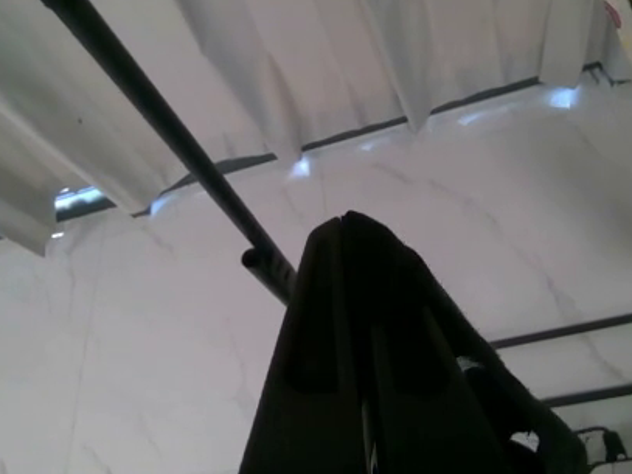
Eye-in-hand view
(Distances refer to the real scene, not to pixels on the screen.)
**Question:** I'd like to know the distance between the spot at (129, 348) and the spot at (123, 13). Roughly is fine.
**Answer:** approx. 0.9 m

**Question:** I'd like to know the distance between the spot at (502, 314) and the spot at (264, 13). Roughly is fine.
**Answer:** approx. 0.9 m

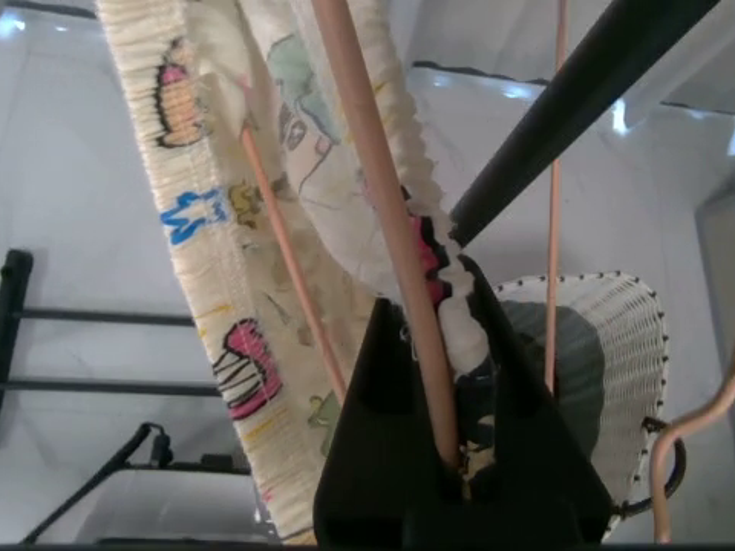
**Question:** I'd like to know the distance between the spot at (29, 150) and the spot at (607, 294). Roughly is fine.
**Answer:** approx. 1.2 m

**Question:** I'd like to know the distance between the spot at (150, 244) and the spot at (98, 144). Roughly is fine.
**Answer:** approx. 0.3 m

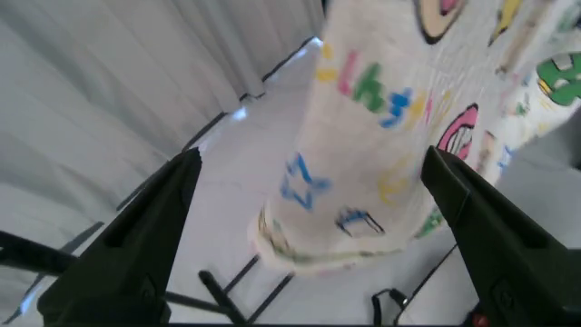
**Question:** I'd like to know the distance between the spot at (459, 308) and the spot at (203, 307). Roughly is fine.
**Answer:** approx. 0.6 m

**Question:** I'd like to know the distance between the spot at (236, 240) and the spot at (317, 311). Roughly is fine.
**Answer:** approx. 0.4 m

